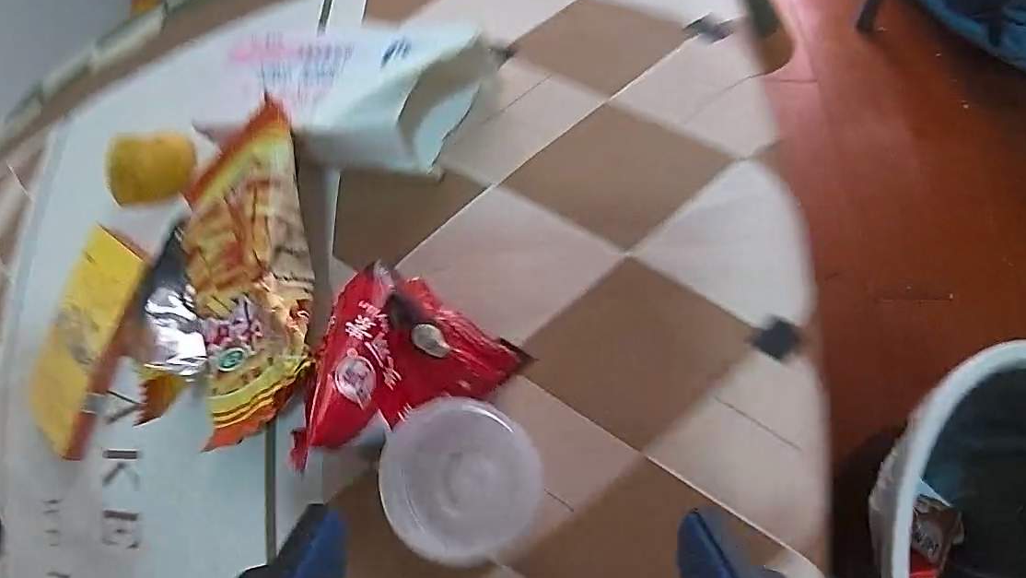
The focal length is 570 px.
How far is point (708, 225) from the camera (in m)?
0.160
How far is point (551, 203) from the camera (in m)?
0.173
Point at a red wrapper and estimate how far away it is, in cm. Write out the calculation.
Pixel: (394, 348)
Endpoints: (355, 274), (409, 410)
Size in pixels = sqrt((409 - 355)**2 + (410 - 274)**2) = 146 px
True size ~ 3.9 cm
Distance from the camera = focal length * true size / size in pixels = 570 * 3.9 / 146 = 15.2 cm
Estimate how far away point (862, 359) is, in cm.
52.7
